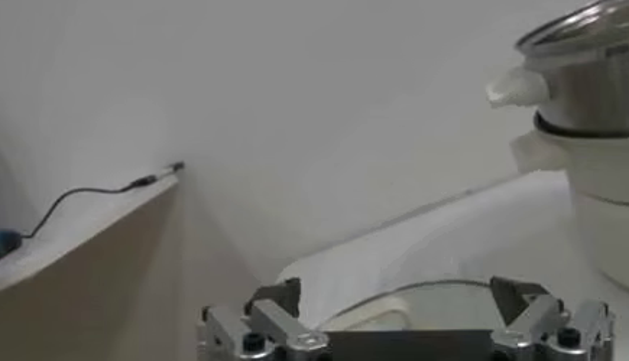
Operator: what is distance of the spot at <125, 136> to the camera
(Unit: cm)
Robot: 78.0 cm.
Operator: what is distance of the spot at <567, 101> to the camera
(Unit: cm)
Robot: 32.2 cm.
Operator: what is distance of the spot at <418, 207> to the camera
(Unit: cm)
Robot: 74.7 cm.
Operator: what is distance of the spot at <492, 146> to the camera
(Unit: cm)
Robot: 70.6 cm.
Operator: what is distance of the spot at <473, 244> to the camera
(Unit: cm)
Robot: 57.0 cm.
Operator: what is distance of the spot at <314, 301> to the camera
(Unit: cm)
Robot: 61.6 cm.
